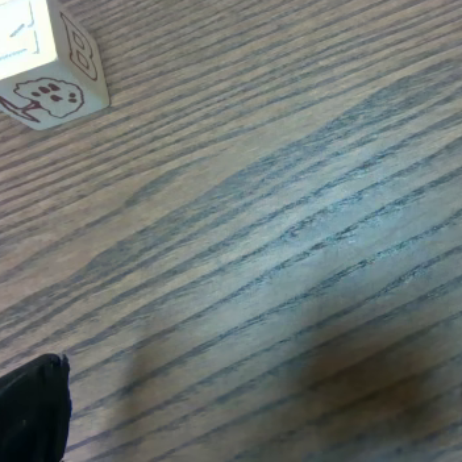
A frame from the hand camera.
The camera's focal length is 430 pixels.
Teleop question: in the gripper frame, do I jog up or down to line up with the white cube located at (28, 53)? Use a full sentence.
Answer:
For pointing at the white cube located at (28, 53), the required vertical shift in the gripper's frame is up.
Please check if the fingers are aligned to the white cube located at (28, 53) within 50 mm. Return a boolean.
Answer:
False
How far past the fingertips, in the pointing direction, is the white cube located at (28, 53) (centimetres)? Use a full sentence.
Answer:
The along-axis distance from the fingertips to the white cube located at (28, 53) works out to 6.3 cm.
